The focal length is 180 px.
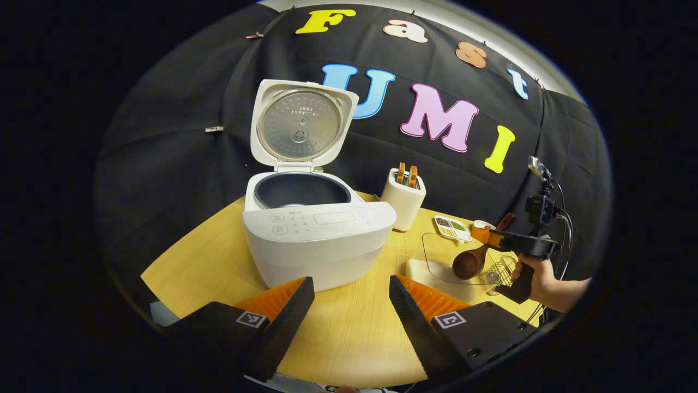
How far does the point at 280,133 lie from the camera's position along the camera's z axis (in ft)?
1.152

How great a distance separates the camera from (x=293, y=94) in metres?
0.294

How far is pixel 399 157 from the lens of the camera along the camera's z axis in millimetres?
695

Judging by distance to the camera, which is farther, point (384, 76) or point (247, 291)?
point (384, 76)

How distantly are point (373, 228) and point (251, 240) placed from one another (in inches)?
5.86

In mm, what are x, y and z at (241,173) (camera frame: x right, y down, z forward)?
(-566, -164, 779)

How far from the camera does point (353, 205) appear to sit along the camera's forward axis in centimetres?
23.9

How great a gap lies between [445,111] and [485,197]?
528 millimetres

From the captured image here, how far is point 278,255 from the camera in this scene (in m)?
0.176

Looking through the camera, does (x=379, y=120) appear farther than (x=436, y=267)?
Yes

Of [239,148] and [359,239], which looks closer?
[359,239]

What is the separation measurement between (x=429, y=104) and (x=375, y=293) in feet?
2.570

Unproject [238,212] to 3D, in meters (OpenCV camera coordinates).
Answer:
(-0.332, 0.040, 0.442)

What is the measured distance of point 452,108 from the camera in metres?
0.565

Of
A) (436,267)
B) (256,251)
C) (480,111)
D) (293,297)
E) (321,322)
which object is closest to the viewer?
(293,297)

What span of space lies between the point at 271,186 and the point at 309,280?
295 millimetres

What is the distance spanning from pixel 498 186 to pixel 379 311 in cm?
91.1

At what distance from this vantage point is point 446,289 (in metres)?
0.304

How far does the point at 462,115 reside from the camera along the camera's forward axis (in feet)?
1.868

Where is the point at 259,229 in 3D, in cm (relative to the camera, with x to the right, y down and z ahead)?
(-9.8, 3.5, 16.9)

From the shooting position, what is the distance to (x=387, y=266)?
0.379 metres

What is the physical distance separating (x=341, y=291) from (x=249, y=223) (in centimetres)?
23.0

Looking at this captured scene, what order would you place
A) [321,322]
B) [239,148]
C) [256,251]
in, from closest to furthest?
[256,251]
[321,322]
[239,148]
